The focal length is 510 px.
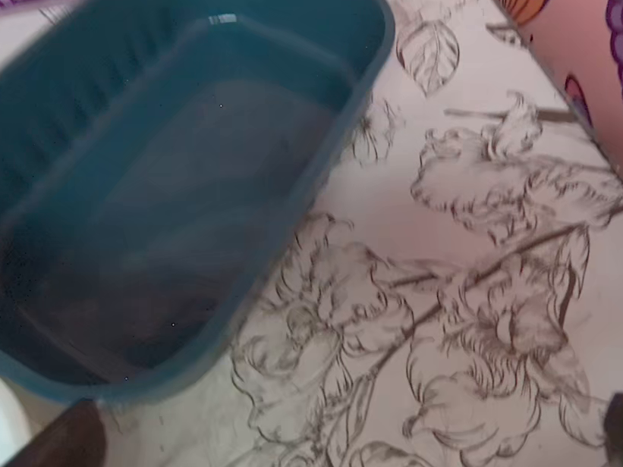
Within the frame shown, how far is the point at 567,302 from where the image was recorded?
27.4cm

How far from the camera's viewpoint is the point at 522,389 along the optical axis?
0.258 metres

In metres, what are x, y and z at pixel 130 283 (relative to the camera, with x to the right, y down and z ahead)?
(-0.093, 0.021, 0.285)

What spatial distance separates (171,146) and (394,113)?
143 millimetres

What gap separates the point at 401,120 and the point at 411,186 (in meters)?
0.047

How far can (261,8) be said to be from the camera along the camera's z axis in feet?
1.126

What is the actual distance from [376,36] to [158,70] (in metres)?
0.148

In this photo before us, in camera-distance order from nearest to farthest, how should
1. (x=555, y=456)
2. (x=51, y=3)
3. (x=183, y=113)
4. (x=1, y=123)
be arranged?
(x=555, y=456), (x=1, y=123), (x=183, y=113), (x=51, y=3)

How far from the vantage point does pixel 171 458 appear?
252 millimetres

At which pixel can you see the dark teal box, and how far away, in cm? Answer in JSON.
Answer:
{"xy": [143, 164], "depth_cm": 31.6}

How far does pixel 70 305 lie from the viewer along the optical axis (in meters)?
0.281

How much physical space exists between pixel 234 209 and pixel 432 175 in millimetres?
120

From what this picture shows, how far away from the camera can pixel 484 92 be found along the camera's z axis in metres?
0.334

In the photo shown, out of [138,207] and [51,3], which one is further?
[51,3]

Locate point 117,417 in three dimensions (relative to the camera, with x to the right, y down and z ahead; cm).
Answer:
(-8.7, 7.5, 25.9)

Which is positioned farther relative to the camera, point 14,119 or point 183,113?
point 183,113

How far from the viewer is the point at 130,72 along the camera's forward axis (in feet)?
1.066

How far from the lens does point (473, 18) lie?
0.365 meters
